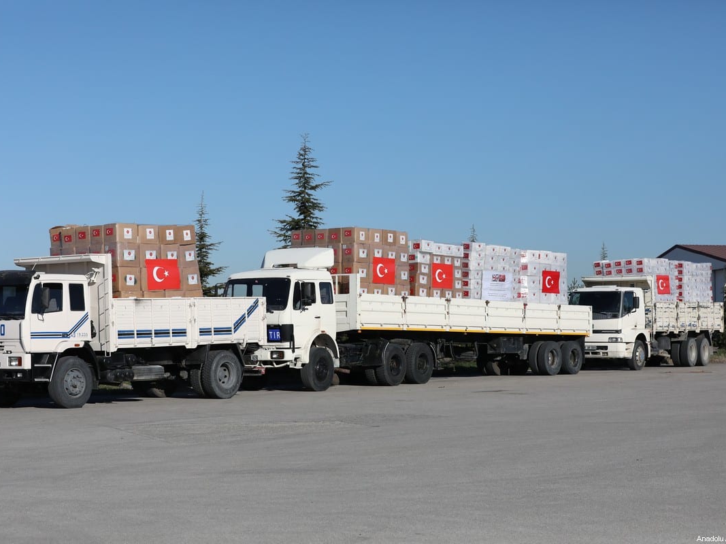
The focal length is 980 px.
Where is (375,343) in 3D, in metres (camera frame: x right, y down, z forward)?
(0.30, 1.74, 23.90)

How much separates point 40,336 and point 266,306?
5697 millimetres

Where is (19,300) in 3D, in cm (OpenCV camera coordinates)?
(-615, 51, 1741)

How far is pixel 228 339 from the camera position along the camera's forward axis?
20.3 metres

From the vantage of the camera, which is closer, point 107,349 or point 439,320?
point 107,349

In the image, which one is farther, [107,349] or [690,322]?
[690,322]

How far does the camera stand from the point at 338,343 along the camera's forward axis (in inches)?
943

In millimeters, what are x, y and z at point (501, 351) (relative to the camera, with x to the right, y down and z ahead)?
(3982, 2286, 28278)

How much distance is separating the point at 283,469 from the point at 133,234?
10.0 metres

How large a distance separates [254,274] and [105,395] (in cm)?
424

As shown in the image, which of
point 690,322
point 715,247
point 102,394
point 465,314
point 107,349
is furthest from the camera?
point 715,247

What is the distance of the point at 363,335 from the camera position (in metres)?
24.0

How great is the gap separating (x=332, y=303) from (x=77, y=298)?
658 cm

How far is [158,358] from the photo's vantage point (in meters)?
19.6

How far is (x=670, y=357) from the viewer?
35.5 metres

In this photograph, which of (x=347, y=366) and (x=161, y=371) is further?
(x=347, y=366)

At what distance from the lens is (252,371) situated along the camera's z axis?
71.7 ft

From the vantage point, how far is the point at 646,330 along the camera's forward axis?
31934mm

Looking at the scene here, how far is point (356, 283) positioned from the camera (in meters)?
23.3

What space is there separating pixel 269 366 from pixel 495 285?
28.7ft

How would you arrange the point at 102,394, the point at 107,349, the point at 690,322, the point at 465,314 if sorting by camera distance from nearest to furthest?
the point at 107,349 → the point at 102,394 → the point at 465,314 → the point at 690,322

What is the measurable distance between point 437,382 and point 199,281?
8.22m

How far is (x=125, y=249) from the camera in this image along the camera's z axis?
1954 cm
